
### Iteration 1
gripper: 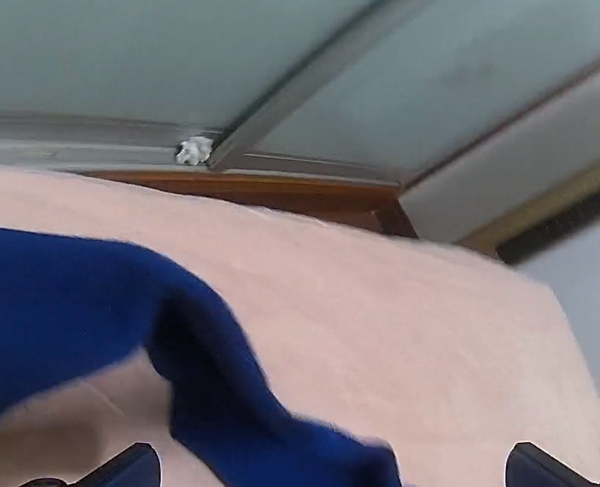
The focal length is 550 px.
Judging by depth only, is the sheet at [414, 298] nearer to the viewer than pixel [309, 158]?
Yes

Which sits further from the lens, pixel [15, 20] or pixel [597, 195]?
Pixel [597, 195]


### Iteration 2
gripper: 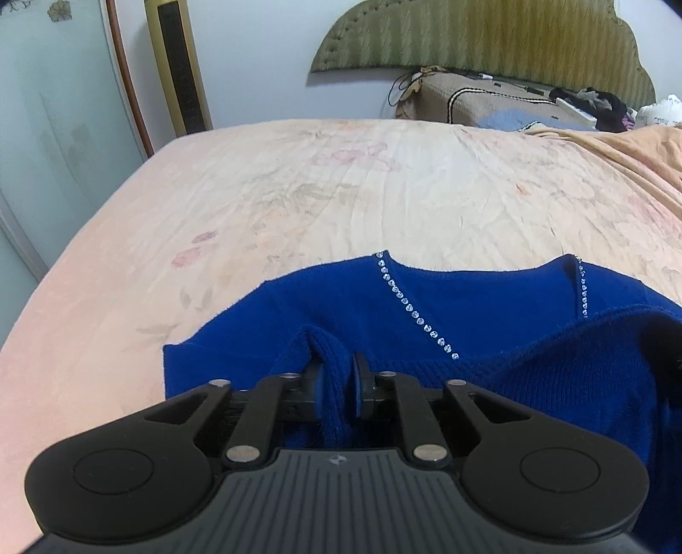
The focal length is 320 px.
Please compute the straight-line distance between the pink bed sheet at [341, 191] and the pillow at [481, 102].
667 mm

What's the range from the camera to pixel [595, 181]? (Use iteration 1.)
1073 mm

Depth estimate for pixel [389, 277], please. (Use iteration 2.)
224 mm

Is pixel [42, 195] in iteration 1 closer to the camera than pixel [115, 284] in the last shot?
Yes

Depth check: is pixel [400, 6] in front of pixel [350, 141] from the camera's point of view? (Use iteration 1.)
Yes

